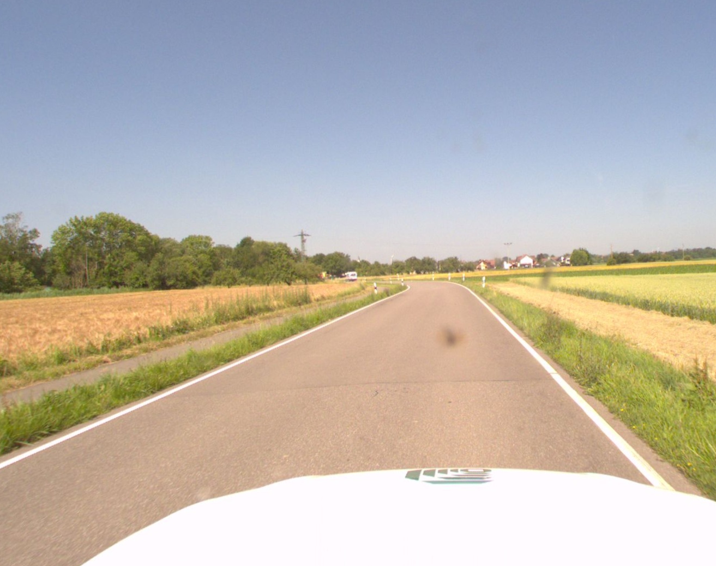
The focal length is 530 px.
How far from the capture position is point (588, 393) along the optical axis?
6.18 metres

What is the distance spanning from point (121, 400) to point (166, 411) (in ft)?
3.93

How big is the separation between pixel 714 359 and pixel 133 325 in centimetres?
1650

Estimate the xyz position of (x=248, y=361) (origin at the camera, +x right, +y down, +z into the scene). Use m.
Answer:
(-1.98, 1.46, 10.64)

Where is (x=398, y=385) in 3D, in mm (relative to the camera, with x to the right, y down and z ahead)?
(590, 1338, 7039)

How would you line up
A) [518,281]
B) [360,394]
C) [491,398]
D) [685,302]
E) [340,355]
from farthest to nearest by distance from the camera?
[518,281]
[685,302]
[340,355]
[360,394]
[491,398]

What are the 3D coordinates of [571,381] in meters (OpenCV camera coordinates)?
(2.92, 1.32, 6.84)

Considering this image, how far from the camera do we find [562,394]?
20.1 feet

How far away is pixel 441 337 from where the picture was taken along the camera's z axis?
11791mm

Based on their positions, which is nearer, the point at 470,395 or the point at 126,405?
the point at 470,395

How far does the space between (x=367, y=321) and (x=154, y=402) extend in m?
10.6

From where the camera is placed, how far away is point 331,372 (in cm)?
847

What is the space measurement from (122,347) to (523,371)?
40.5 feet

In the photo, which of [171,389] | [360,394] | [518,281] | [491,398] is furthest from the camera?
[518,281]

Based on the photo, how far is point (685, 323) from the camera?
15.4m

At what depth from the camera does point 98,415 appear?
23.4 ft

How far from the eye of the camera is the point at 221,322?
2210 cm

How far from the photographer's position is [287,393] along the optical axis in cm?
722

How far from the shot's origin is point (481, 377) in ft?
23.9

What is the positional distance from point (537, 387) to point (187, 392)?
16.2 ft

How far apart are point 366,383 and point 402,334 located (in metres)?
5.55

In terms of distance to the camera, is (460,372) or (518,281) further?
(518,281)

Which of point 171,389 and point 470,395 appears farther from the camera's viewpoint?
point 171,389
